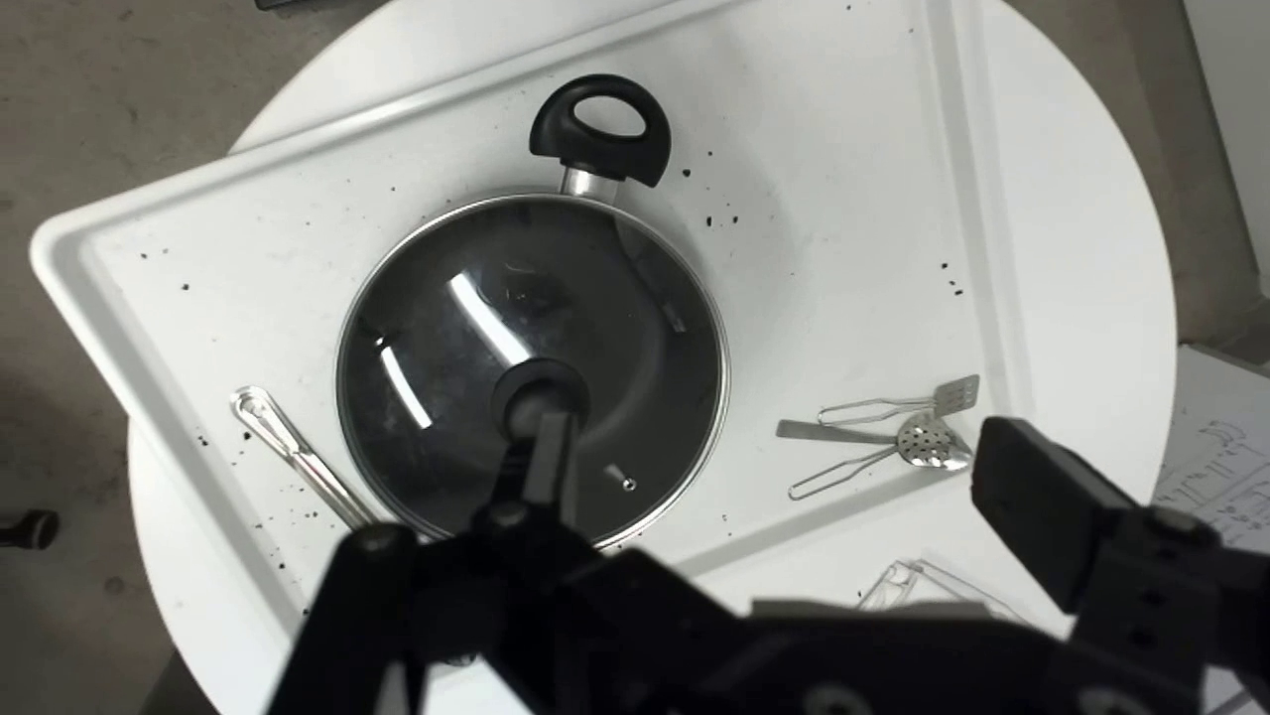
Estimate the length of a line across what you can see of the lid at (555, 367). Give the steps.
Physical size ≈ 25.5 cm
Opposite edges: (340, 357), (722, 375)
Apparent size = √((722 − 340)² + (375 − 357)²) = 382 px
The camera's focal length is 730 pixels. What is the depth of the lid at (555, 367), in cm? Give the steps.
Depth = focal length × physical size ÷ apparent size = 730 × 25.5 ÷ 382 = 48.7 cm
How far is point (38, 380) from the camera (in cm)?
130.1
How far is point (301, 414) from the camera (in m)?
0.58
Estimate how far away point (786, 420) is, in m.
0.62
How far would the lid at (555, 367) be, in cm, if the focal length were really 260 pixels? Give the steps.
Depth = focal length × physical size ÷ apparent size = 260 × 25.5 ÷ 382 = 17.4 cm
